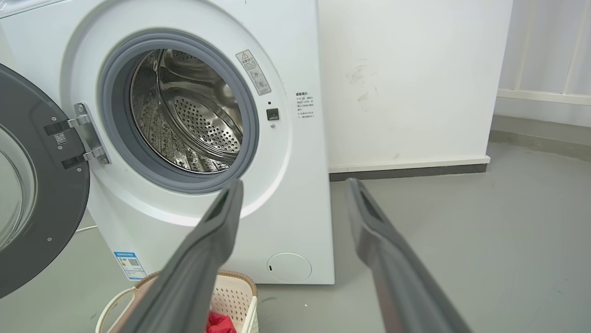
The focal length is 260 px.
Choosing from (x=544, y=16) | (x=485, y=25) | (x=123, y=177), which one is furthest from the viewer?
(x=544, y=16)

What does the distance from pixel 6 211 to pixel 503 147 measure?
5.853 ft

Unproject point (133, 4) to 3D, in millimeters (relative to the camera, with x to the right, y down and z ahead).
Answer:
(-279, -278, 432)

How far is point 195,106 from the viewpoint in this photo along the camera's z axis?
2.890 feet

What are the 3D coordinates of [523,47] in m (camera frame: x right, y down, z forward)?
(1.058, -0.552, 1.184)

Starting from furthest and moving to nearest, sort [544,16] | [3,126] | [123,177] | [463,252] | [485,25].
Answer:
[544,16], [485,25], [463,252], [123,177], [3,126]

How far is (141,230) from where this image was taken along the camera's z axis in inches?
25.33

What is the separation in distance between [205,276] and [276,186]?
0.47 meters

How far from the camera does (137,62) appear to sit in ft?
1.67

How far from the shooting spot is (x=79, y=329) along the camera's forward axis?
0.65m

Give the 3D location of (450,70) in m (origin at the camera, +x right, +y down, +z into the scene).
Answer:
(0.569, -0.352, 0.956)

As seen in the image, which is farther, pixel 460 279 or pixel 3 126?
pixel 460 279

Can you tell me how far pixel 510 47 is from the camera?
120.2cm

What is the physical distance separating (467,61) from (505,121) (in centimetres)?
66.7

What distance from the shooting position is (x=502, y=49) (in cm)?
90.4

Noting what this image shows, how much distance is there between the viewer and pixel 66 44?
46.2cm

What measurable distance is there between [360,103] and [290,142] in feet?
2.08

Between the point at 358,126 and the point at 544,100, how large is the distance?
957mm

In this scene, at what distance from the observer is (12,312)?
716mm

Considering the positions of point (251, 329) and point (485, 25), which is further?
point (485, 25)

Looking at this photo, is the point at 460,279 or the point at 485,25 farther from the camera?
the point at 485,25

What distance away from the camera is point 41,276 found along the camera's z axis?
2.767 feet

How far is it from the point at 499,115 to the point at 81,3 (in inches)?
68.03
